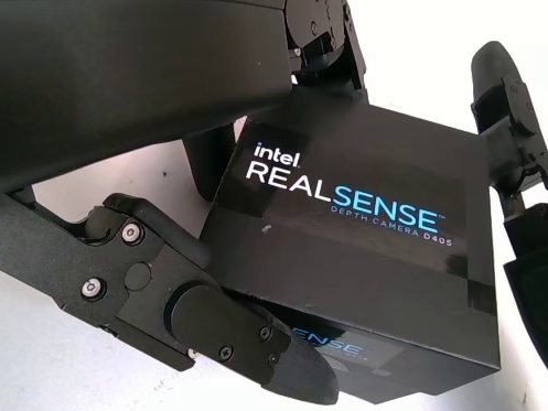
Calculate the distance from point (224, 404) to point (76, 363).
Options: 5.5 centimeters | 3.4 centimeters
5.5 centimeters
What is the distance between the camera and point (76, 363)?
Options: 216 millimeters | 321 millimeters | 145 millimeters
145 millimeters
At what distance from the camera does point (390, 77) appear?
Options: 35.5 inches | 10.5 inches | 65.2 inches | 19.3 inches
10.5 inches
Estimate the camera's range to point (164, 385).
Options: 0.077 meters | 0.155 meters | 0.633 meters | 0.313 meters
0.155 meters
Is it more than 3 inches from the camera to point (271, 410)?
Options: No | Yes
Yes
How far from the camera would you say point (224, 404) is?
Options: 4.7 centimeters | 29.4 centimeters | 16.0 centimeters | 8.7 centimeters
16.0 centimeters
